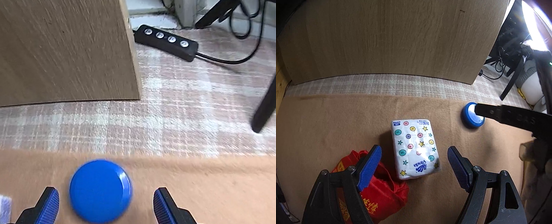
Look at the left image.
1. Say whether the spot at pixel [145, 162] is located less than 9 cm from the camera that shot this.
No
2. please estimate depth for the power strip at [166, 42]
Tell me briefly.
About 19.8 cm.
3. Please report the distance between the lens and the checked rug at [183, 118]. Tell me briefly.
17.0 cm.
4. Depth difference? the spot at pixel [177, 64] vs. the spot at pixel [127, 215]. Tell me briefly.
That's about 5.8 cm.
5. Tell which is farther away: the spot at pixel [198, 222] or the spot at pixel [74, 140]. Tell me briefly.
It would be the spot at pixel [74, 140].
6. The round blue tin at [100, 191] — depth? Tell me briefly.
I'd say 13.6 cm.
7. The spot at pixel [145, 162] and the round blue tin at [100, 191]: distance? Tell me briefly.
It comes to 4.3 cm.
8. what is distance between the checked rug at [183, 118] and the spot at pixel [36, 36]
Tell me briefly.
Just about 13.8 cm.
